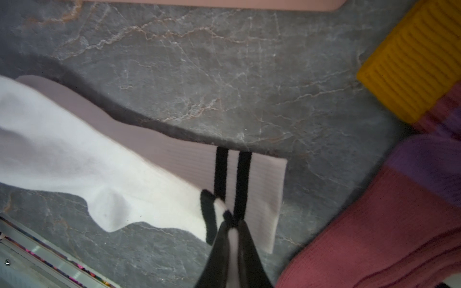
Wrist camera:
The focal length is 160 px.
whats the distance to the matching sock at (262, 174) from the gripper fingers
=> approximately 4.5 centimetres
